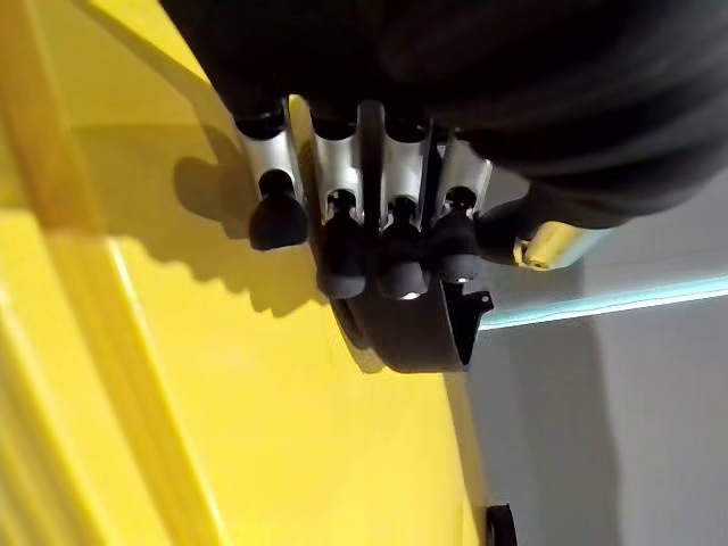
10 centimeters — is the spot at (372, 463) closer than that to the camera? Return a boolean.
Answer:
False
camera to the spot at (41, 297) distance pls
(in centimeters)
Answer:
7.1 centimeters
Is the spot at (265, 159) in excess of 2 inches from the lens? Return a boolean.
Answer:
True
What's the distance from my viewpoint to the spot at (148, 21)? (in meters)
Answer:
0.102 meters
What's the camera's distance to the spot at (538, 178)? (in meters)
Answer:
0.062 meters
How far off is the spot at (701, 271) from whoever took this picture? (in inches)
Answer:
25.1 inches
